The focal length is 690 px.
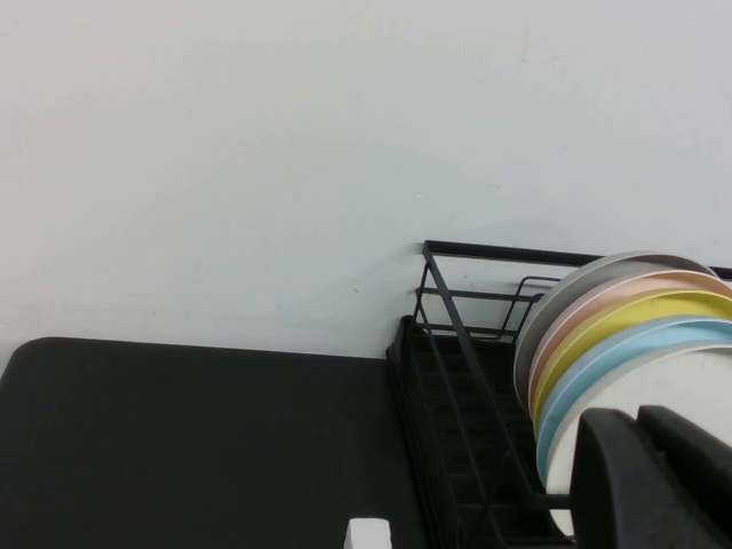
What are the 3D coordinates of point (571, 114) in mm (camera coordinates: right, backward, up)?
(180, -597, 145)

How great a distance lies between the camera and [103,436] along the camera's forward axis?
1.826 ft

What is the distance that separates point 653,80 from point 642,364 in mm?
258

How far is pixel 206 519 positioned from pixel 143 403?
13.2 centimetres

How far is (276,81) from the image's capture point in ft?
1.819

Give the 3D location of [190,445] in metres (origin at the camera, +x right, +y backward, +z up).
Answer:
(-0.140, -0.566, -0.132)

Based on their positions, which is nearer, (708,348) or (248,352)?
(708,348)

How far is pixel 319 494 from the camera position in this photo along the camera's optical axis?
55.0cm

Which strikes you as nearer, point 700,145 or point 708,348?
point 708,348

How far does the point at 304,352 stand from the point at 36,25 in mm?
375

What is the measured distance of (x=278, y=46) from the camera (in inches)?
21.25

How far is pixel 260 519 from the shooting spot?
520mm

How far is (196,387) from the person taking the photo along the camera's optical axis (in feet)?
2.045

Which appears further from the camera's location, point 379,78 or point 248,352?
point 248,352

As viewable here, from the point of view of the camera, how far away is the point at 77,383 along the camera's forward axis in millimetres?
600

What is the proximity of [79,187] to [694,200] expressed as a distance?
55.8 cm

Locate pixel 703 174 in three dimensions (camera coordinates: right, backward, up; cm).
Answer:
(31.7, -64.5, 10.1)

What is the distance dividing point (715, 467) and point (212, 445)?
522mm

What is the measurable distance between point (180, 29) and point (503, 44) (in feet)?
0.829

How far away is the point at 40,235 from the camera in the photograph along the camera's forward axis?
60.6 centimetres

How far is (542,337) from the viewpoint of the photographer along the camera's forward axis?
22.95 inches
